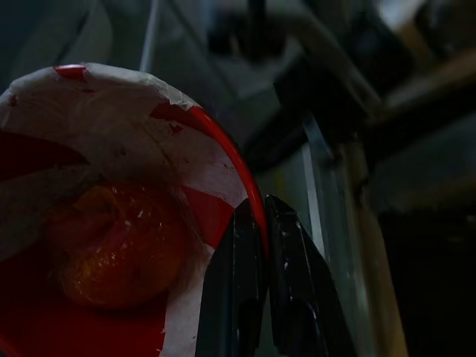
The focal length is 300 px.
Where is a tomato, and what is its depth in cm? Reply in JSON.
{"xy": [116, 245], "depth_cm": 13.0}
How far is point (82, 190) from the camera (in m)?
0.149
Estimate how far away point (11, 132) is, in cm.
10.9
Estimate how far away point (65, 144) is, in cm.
13.4
